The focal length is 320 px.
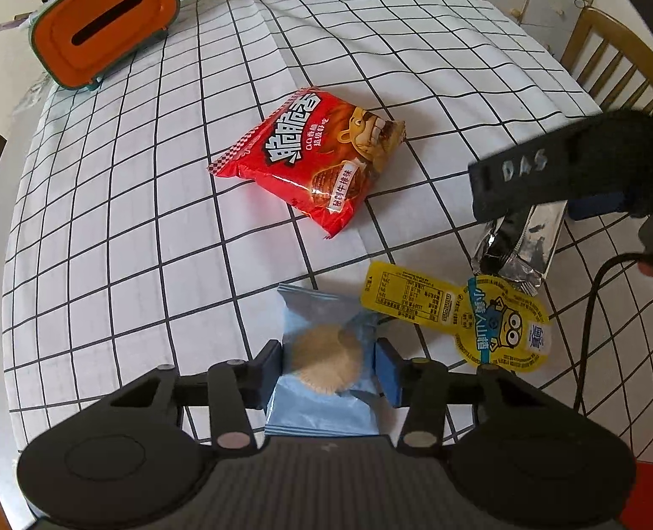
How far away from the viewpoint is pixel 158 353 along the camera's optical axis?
0.560ft

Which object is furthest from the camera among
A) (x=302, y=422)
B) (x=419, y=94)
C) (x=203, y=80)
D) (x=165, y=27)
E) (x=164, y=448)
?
(x=165, y=27)

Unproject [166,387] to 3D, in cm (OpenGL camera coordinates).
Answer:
(-4.5, -3.5, -7.7)

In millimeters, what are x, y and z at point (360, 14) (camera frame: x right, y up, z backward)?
(40, 297, -286)

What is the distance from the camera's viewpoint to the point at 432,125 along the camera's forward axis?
0.713 feet

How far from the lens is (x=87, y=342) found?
0.174 meters

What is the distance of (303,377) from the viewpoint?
13.5 cm

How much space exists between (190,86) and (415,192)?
0.235m

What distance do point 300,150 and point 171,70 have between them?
0.227m

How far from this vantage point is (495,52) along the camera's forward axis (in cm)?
25.2

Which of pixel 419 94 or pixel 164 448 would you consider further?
pixel 419 94

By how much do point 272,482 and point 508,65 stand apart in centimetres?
37.4

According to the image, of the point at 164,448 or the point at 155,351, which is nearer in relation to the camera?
the point at 164,448

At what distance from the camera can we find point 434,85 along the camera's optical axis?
234 mm

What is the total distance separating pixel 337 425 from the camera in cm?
13.0

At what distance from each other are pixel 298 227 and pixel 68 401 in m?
0.215

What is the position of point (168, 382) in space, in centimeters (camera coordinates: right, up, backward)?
(-4.7, -3.4, -8.0)

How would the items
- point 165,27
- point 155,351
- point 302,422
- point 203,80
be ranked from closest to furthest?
point 302,422, point 155,351, point 203,80, point 165,27

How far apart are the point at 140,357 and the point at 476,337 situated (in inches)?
7.83

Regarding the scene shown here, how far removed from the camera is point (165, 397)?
72 mm

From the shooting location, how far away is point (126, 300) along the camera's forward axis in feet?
0.600

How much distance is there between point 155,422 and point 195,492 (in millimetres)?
24

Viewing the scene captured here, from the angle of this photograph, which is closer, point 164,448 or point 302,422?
point 164,448
